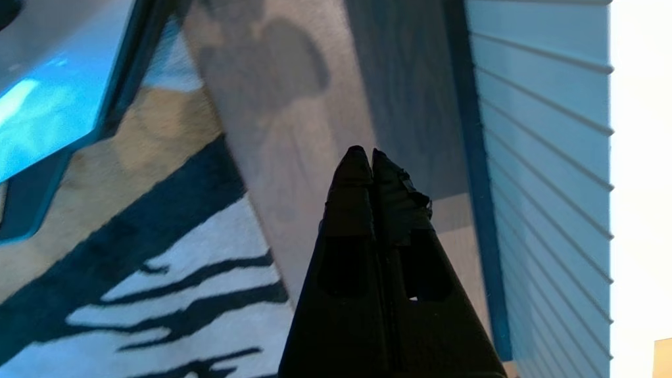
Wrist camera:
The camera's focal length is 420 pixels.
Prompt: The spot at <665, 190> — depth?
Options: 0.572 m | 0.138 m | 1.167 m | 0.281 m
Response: 0.281 m

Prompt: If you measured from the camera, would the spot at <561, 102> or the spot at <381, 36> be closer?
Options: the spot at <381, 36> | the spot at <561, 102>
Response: the spot at <561, 102>

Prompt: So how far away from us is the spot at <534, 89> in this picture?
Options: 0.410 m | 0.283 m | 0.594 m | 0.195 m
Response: 0.195 m

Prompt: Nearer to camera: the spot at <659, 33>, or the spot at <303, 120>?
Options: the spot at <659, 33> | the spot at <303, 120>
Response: the spot at <659, 33>

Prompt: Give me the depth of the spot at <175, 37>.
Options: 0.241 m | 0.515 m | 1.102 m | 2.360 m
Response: 0.515 m

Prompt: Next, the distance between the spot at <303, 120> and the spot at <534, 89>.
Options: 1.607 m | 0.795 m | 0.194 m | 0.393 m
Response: 0.393 m

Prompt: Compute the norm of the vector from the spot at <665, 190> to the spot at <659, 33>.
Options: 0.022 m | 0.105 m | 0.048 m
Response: 0.105 m

